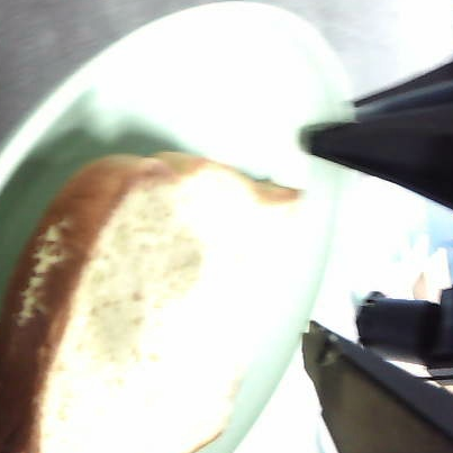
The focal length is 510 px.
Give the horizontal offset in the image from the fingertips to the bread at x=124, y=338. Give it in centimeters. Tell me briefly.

Roughly 0.7 centimetres left for the bread at x=124, y=338.

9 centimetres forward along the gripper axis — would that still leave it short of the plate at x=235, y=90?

No

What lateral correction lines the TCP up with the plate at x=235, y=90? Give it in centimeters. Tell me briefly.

Around 2.8 centimetres right.

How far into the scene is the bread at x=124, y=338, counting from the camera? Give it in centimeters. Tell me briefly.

11.6 centimetres or so.

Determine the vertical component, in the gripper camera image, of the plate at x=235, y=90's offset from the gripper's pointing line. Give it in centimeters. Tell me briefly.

Around 5.7 centimetres up, I think.

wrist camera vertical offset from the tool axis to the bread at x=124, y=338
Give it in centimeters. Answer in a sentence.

Go 0.9 centimetres up.

